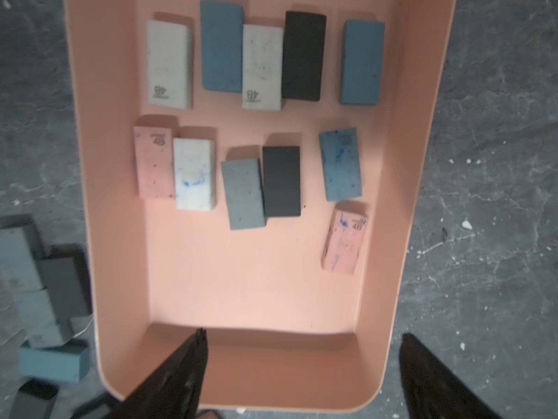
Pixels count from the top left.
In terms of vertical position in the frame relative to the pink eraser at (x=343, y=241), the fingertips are further down.
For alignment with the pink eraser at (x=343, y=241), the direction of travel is right.
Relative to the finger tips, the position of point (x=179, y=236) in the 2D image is higher.
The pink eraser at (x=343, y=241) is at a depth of 7 inches.
